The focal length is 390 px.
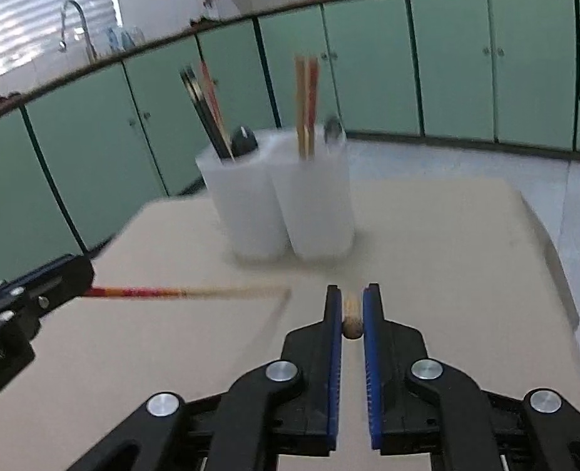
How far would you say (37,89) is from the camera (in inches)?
46.25

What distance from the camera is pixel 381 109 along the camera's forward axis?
177.2cm

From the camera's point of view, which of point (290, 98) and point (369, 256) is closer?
point (369, 256)

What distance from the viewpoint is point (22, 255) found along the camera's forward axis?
50.97 inches

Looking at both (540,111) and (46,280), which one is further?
(540,111)

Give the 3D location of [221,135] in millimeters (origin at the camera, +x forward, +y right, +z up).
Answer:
(408, -77, 107)

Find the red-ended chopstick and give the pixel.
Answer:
[177,293]

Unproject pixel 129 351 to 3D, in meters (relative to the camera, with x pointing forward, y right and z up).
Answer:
(0.347, -0.162, -0.116)

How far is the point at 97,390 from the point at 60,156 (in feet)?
4.40

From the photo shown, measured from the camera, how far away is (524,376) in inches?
8.74

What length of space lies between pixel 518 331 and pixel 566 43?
54.85 inches

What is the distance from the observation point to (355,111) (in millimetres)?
1875

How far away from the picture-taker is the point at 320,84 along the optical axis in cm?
191.0

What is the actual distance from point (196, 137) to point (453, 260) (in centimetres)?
166.5

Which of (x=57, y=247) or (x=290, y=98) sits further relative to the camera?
(x=290, y=98)

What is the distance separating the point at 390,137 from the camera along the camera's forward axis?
1857mm

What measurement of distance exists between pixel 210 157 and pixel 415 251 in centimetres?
23.4

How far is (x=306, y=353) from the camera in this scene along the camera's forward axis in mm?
89
